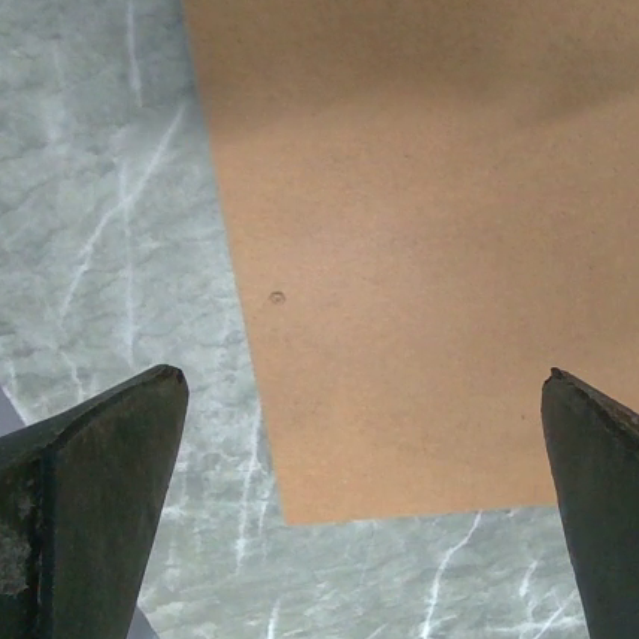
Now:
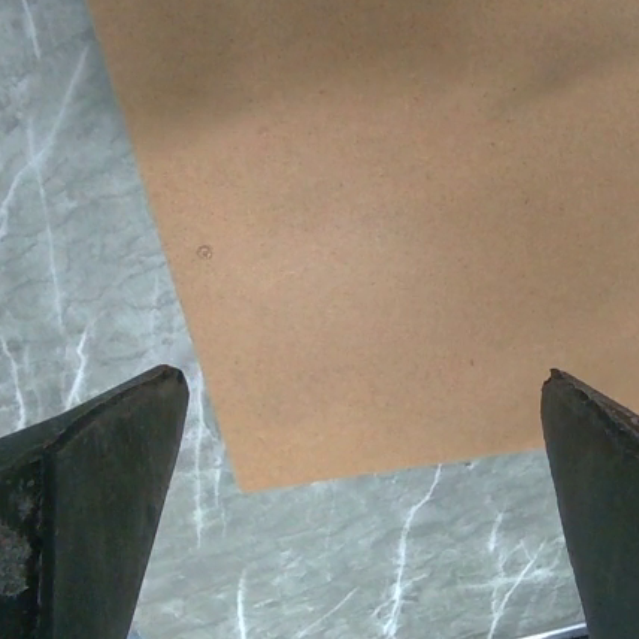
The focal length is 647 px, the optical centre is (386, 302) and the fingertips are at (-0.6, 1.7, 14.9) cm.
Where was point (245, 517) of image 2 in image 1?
[286, 549]
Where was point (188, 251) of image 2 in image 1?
[261, 296]
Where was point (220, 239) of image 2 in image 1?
[293, 286]
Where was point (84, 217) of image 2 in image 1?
[164, 257]
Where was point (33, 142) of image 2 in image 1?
[125, 186]
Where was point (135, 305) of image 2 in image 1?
[203, 342]
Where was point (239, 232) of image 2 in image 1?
[311, 280]
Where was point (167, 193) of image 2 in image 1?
[248, 241]
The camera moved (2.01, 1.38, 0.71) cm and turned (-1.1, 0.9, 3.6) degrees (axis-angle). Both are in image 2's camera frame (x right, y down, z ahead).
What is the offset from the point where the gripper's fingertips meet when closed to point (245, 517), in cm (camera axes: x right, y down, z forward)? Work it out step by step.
In image 1: (286, 549)
Lens distortion: small
Without the rotation = (286, 549) rotated by (1.1, -0.9, -3.6) degrees = (292, 542)
Shift in x = 292 − 245 = 47 px
Pixels from centre = 292 − 386 = -94 px
Depth = (focal length × move right − pixels from centre × move ahead) ÷ shift = (647 × 2.01 − (-94) × 0.71) ÷ 47 = (1300.47 − (-66.74)) ÷ 47 = 1367.21 ÷ 47 = 29.1 cm
Right of the camera = (x − centre x) × depth ÷ focal length = (245 − 386) × 29.1 ÷ 647 = -6.3 cm
Down from the camera = (y − centre y) × depth ÷ focal length = (517 − 302) × 29.1 ÷ 647 = 9.7 cm
Offset = (right, down, depth) − fingertips = (-6.3, 9.7, 29.1) − (-0.6, 1.7, 14.9) = (-5.7, 8.0, 14.2) cm
Between the fingers? no
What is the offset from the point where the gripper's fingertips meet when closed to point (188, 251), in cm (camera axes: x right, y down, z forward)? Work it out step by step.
In image 1: (261, 296)
Lens distortion: small
Without the rotation = (261, 296) rotated by (1.1, -0.9, -3.6) degrees = (250, 292)
Shift in x = 250 − 188 = 62 px
Pixels from centre = 250 − 386 = -136 px
Depth = (focal length × move right − pixels from centre × move ahead) ÷ shift = (647 × 2.01 − (-136) × 0.71) ÷ 62 = (1300.47 − (-96.56)) ÷ 62 = 1397.03 ÷ 62 = 22.5 cm
Right of the camera = (x − centre x) × depth ÷ focal length = (188 − 386) × 22.5 ÷ 647 = -6.9 cm
Down from the camera = (y − centre y) × depth ÷ focal length = (251 − 302) × 22.5 ÷ 647 = -1.8 cm
Offset = (right, down, depth) − fingertips = (-6.9, -1.8, 22.5) − (-0.6, 1.7, 14.9) = (-6.3, -3.5, 7.6) cm
Between the fingers? no
